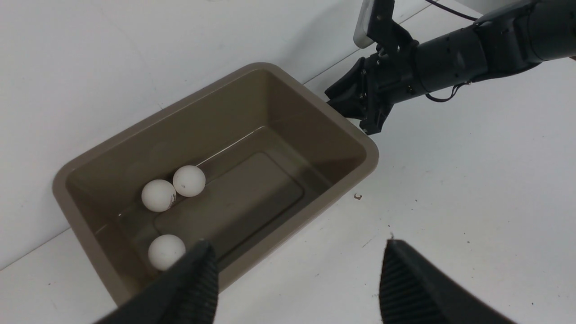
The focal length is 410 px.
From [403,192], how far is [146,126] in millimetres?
326

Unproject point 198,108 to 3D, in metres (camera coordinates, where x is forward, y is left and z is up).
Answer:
(0.500, 0.113, 0.073)

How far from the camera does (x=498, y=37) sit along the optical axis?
39.3 centimetres

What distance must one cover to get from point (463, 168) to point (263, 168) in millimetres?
270

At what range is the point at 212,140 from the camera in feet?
1.788

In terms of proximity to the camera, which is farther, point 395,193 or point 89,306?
point 395,193

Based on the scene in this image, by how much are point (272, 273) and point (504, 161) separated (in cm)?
34.9

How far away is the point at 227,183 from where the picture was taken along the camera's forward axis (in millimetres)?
533

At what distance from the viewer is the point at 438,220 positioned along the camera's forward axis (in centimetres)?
50.0

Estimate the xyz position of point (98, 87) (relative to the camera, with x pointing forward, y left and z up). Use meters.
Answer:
(0.419, 0.196, 0.082)

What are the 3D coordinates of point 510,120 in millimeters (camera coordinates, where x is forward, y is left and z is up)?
(599, -323, 68)

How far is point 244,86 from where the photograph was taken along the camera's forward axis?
53.1 cm

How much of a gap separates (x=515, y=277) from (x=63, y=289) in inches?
19.81

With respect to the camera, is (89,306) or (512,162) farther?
(512,162)

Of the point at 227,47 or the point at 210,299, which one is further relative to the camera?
the point at 227,47

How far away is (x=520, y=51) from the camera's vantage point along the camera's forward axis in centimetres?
38.4

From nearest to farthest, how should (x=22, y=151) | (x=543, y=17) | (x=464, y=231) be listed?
1. (x=543, y=17)
2. (x=22, y=151)
3. (x=464, y=231)

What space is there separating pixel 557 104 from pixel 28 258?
0.754 metres

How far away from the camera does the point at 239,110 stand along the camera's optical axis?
0.551 meters

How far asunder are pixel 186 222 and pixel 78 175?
5.16 inches

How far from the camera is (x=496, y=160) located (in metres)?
0.556

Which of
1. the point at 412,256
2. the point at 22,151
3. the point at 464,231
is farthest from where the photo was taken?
the point at 464,231

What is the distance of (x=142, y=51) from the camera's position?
0.428 metres
